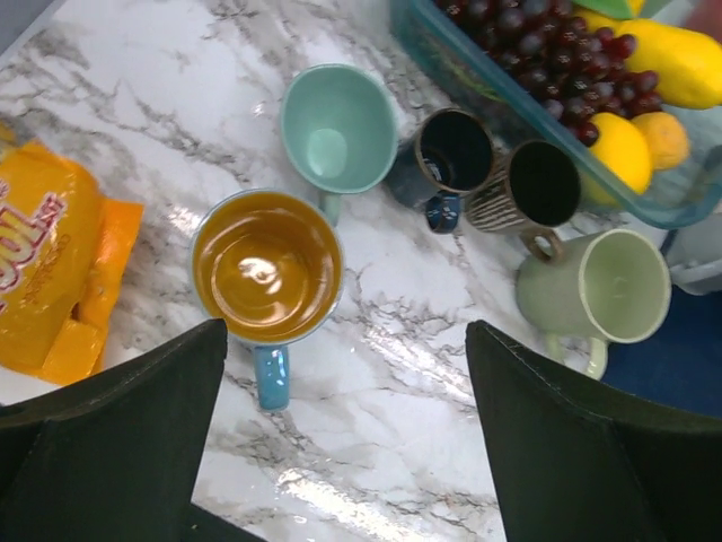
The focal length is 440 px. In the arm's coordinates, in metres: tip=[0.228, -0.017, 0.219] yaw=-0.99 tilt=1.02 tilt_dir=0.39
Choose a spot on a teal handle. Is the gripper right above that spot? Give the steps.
Teal handle: at (272, 360)
Spot straight below the gripper: (301, 330)
Error right in the picture: about -0.014 m
Error up in the picture: about -0.016 m
Picture right, in the arm's axes = (cos(yaw), sin(yaw)) = (cos(-0.99), sin(-0.99)) = (0.549, -0.836)
Picture up, in the arm's axes = (-sin(yaw), cos(yaw)) = (0.836, 0.549)
Move = error right * picture right + error up * picture up = -0.014 * (0.549, -0.836) + (-0.016) * (0.836, 0.549) = (-0.021, 0.003) m
New position = tip + move = (0.228, -0.017) + (-0.021, 0.003) = (0.207, -0.014) m
Distance to move = sqrt((-0.021)^2 + 0.003^2) = 0.021 m
Lined up (within 0.02 m)? 0.021 >= 0.02, so no
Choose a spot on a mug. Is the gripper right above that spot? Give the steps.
Mug: at (607, 294)
Spot straight below the gripper: (301, 330)
Error right in the picture: about 0.288 m
Error up in the picture: about 0.031 m
Picture right, in the arm's axes = (cos(yaw), sin(yaw)) = (cos(-0.99), sin(-0.99)) = (0.549, -0.836)
Picture up, in the arm's axes = (-sin(yaw), cos(yaw)) = (0.836, 0.549)
Move = error right * picture right + error up * picture up = 0.288 * (0.549, -0.836) + 0.031 * (0.836, 0.549) = (0.184, -0.224) m
New position = tip + move = (0.228, -0.017) + (0.184, -0.224) = (0.412, -0.241) m
Distance to move = sqrt(0.184^2 + (-0.224)^2) = 0.290 m
Lined up (within 0.02 m)? 0.290 >= 0.02, so no
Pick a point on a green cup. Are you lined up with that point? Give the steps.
Green cup: at (336, 113)
Spot straight below the gripper: (301, 330)
Error right in the picture: about 0.040 m
Error up in the picture: about 0.172 m
Picture right, in the arm's axes = (cos(yaw), sin(yaw)) = (cos(-0.99), sin(-0.99)) = (0.549, -0.836)
Picture up, in the arm's axes = (-sin(yaw), cos(yaw)) = (0.836, 0.549)
Move = error right * picture right + error up * picture up = 0.040 * (0.549, -0.836) + 0.172 * (0.836, 0.549) = (0.166, 0.061) m
New position = tip + move = (0.228, -0.017) + (0.166, 0.061) = (0.394, 0.044) m
Distance to move = sqrt(0.166^2 + 0.061^2) = 0.177 m
Lined up (within 0.02 m)? 0.177 >= 0.02, so no
